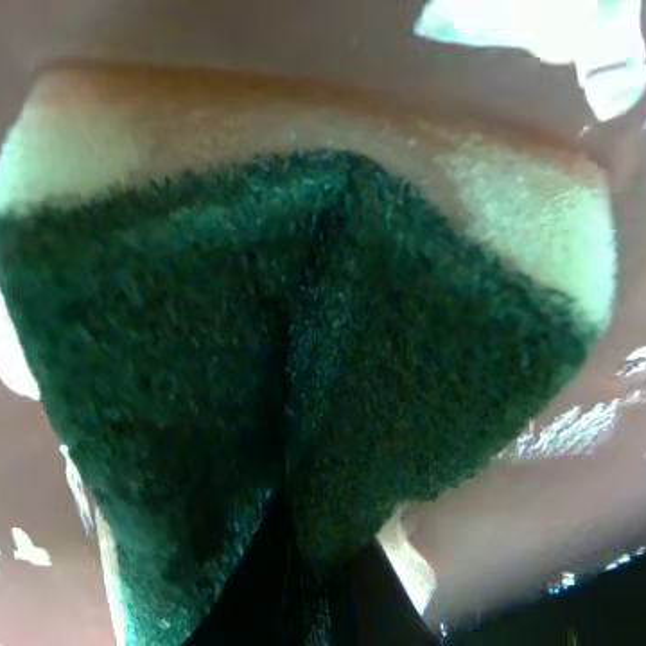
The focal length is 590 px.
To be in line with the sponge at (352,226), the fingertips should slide 6 mm to the right.
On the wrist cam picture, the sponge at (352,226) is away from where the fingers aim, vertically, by 52 mm up.
